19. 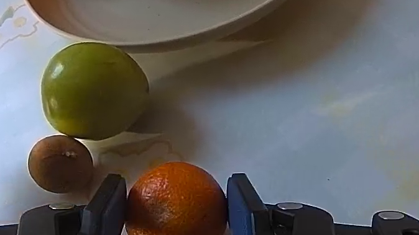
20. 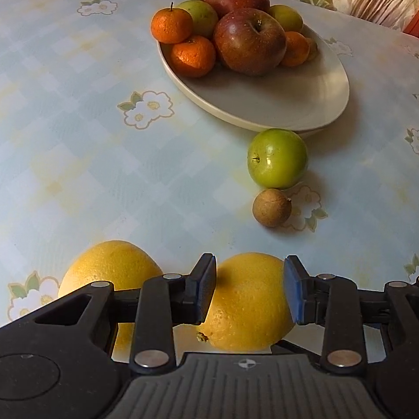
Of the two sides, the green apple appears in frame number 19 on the left.
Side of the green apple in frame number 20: right.
